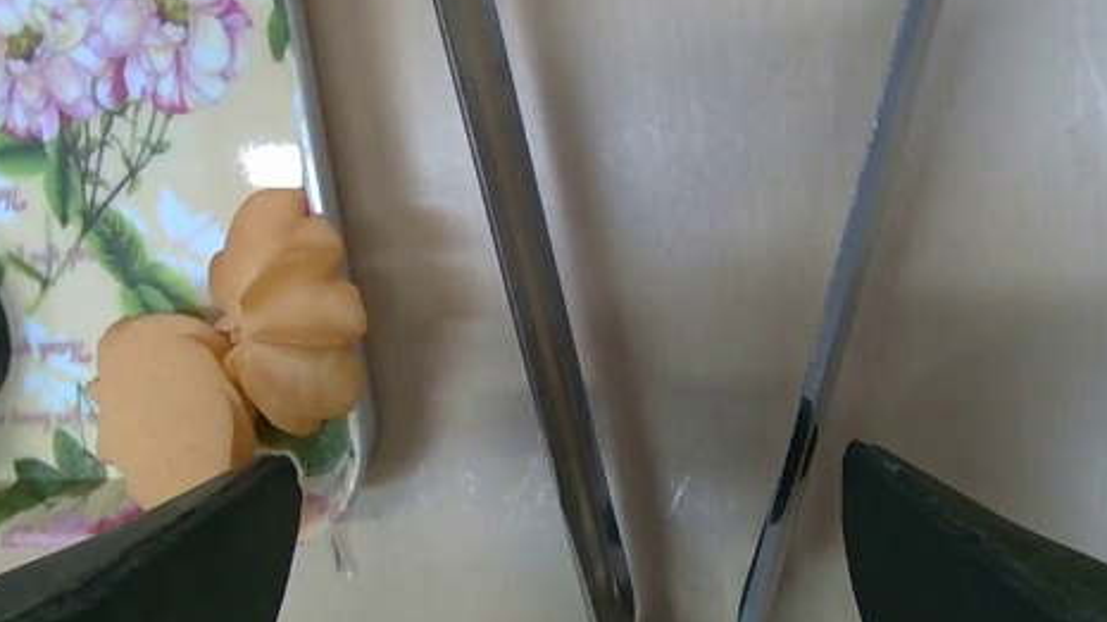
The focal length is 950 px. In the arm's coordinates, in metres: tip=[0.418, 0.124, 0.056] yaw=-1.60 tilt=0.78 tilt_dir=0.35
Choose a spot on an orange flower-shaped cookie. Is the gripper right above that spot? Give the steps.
Orange flower-shaped cookie: at (296, 320)
Going straight down, the gripper lands at: (617, 435)
Error right in the picture ≈ -0.049 m
Error up in the picture ≈ 0.024 m
Picture right, in the arm's axes = (cos(yaw), sin(yaw)) = (cos(-1.60), sin(-1.60)) = (-0.029, -1.000)
Picture up, in the arm's axes = (-sin(yaw), cos(yaw)) = (1.000, -0.029)
Move = error right · picture right + error up · picture up = -0.049 · (-0.029, -1.000) + 0.024 · (1.000, -0.029) = (0.025, 0.048) m
New position = tip + move = (0.418, 0.124) + (0.025, 0.048) = (0.443, 0.172) m
Length of the move = √(0.025² + 0.048²) = 0.054 m
Lined up (within 0.02 m)? 0.054 ≥ 0.02, so no
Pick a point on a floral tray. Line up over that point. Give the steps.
Floral tray: at (74, 75)
Going straight down, the gripper lands at: (617, 435)
Error right in the picture ≈ -0.113 m
Error up in the picture ≈ 0.070 m
Picture right, in the arm's axes = (cos(yaw), sin(yaw)) = (cos(-1.60), sin(-1.60)) = (-0.029, -1.000)
Picture up, in the arm's axes = (-sin(yaw), cos(yaw)) = (1.000, -0.029)
Move = error right · picture right + error up · picture up = -0.113 · (-0.029, -1.000) + 0.070 · (1.000, -0.029) = (0.073, 0.111) m
New position = tip + move = (0.418, 0.124) + (0.073, 0.111) = (0.491, 0.235) m
Length of the move = √(0.073² + 0.111²) = 0.133 m
Lined up before the move (within 0.02 m)? 0.133 ≥ 0.02, so no
